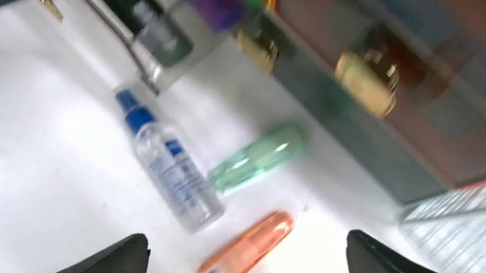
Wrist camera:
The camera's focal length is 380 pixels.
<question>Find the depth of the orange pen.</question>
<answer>28.6 cm</answer>
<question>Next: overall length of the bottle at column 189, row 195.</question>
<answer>12.9 cm</answer>
